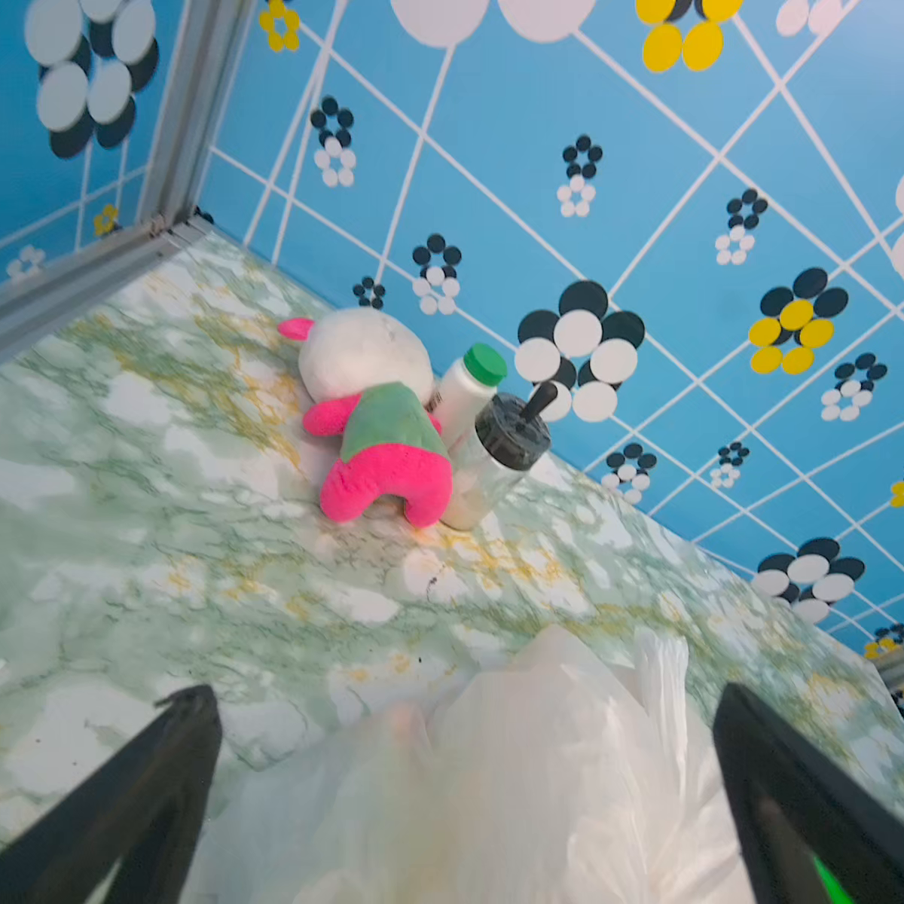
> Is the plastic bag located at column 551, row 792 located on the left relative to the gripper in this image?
no
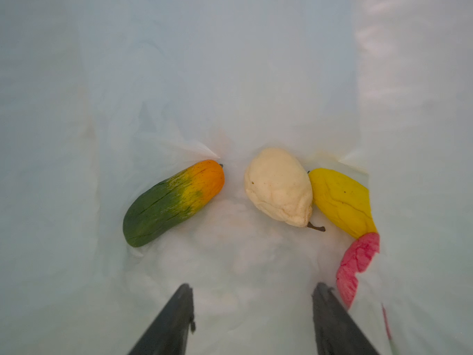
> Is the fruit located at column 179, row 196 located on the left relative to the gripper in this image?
yes
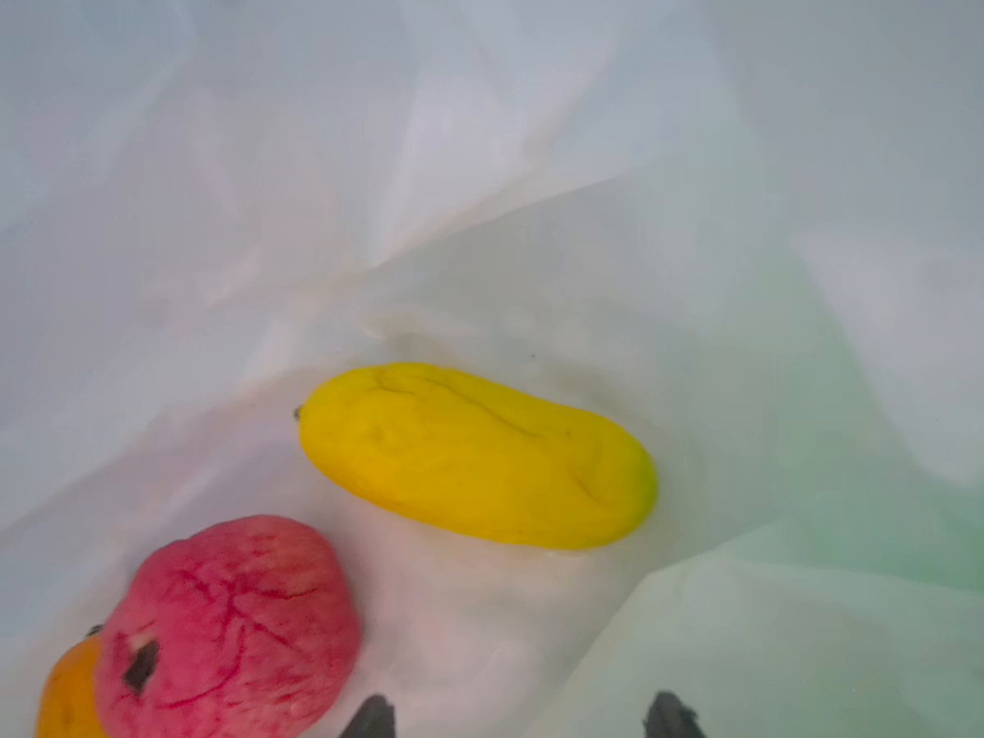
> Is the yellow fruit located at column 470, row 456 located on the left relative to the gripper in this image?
yes
